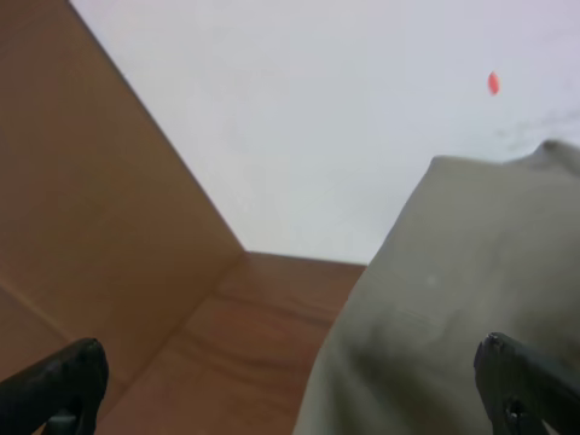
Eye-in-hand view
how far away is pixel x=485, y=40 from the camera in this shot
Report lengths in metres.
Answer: Its depth is about 0.198m.
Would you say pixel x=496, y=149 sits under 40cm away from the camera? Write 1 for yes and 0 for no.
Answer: 1
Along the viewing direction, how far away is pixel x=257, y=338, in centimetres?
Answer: 39.7cm or so.
